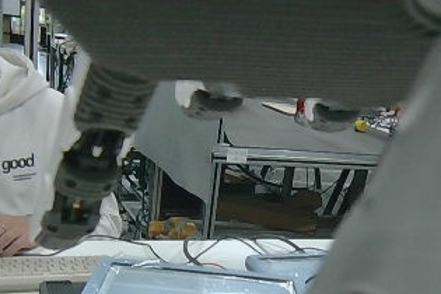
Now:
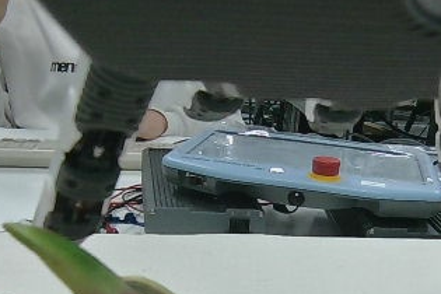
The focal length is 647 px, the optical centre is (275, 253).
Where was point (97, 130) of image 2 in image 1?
on the gripper
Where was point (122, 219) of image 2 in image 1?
out of view
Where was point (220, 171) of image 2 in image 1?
out of view
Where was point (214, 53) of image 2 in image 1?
on the gripper
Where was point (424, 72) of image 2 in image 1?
on the gripper
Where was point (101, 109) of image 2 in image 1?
on the gripper
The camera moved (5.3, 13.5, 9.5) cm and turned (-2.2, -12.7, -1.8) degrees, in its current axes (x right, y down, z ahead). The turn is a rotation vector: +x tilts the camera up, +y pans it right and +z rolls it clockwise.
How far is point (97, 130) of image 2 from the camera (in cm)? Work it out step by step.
Same point in image 1: it moves with the camera, so can't triangulate
Depth by eye ≈ 15.8 cm
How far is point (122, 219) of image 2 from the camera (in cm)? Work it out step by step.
Same point in image 1: out of view, so can't triangulate
Depth by eye ≈ 77.4 cm
